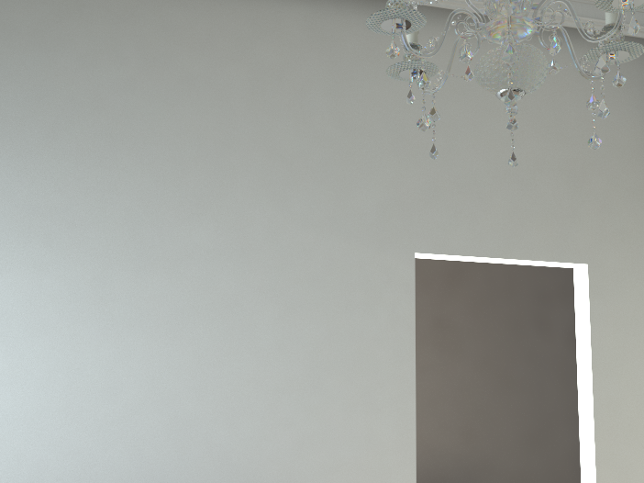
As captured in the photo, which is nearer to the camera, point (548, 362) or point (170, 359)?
point (170, 359)

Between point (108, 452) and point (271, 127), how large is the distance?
1549 mm

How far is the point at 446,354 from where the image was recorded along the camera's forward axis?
5.44m

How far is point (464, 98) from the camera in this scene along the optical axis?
12.9 feet

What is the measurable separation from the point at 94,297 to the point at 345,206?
1.17 meters

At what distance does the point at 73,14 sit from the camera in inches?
137

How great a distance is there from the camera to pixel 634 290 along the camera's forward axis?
4.02m

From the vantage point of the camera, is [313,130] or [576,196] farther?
[576,196]

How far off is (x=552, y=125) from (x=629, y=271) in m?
0.81

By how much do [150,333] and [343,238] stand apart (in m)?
0.95

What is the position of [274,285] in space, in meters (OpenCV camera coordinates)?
(-0.20, 0.19, 3.51)

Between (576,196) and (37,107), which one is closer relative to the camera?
(37,107)

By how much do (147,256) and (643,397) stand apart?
96.2 inches

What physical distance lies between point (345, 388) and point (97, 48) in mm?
1805

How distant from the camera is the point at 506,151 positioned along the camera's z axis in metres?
3.96

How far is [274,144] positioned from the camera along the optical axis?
3631 mm

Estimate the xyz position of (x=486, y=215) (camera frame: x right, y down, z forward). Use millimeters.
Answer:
(777, -122, 3866)

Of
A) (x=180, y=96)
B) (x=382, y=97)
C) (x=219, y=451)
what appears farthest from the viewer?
(x=382, y=97)

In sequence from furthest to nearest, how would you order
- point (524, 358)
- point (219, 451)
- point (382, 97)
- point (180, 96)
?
point (524, 358)
point (382, 97)
point (180, 96)
point (219, 451)

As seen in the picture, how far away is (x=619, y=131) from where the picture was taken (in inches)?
164

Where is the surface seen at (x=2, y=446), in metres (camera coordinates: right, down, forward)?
(-1.24, 0.79, 3.09)

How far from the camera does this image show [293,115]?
3681 mm

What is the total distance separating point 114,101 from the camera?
346 cm
